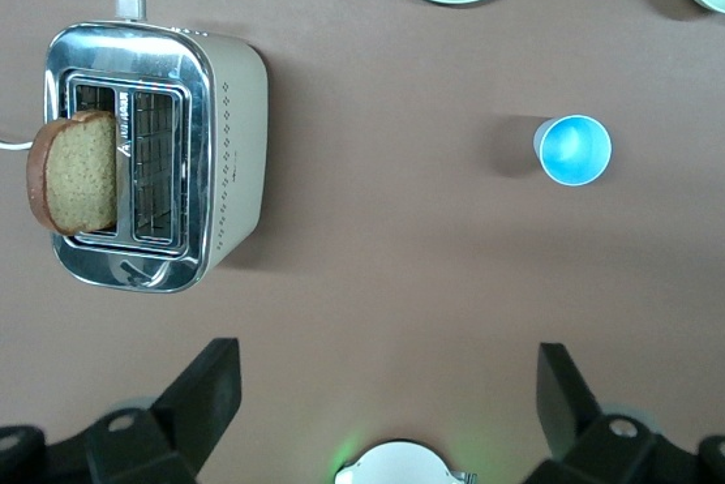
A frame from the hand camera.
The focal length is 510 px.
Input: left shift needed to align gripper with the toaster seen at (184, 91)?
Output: Yes.
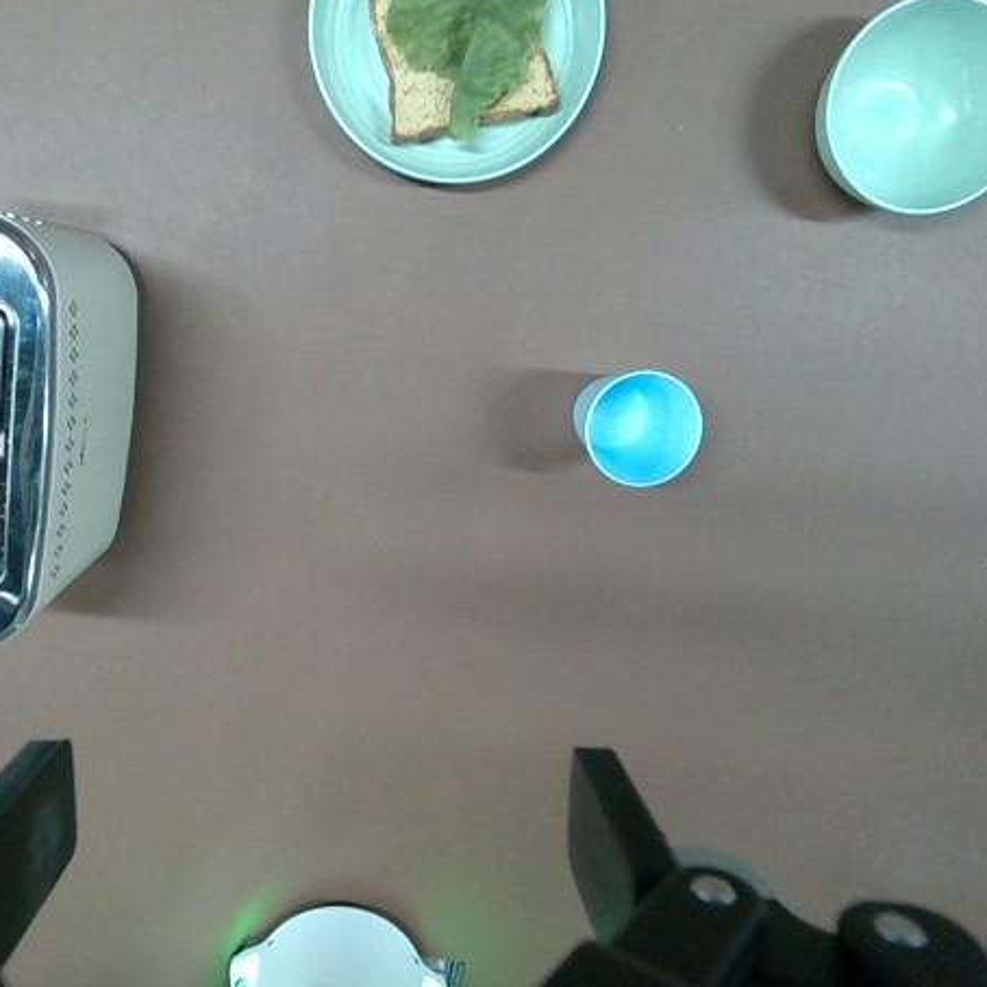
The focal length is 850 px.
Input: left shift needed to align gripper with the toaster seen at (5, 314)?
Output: Yes.
